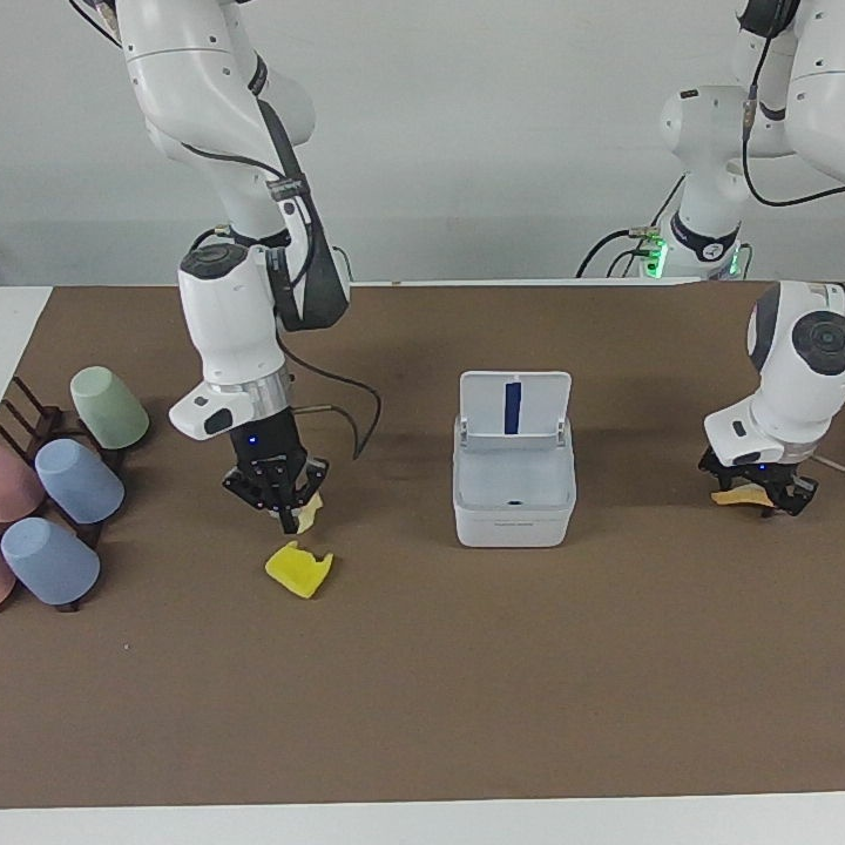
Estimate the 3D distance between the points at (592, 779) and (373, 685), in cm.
26.8
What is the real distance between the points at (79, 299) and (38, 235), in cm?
89.5
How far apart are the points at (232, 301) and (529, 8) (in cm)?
110.9
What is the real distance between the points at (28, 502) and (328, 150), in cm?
112.4
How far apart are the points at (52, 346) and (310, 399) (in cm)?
43.2
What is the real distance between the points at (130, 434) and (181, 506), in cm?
13.1
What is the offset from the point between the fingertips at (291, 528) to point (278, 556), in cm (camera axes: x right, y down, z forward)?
-1.7, 3.6, 0.1
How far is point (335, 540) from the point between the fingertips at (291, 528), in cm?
6.3
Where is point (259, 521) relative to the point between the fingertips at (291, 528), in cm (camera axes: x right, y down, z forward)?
-5.6, -0.2, 5.0
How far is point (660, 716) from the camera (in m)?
0.833
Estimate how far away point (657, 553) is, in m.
0.953
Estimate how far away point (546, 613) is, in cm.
90.3
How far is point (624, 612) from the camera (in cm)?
90.5
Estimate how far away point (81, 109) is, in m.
1.614
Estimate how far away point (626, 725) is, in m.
0.825
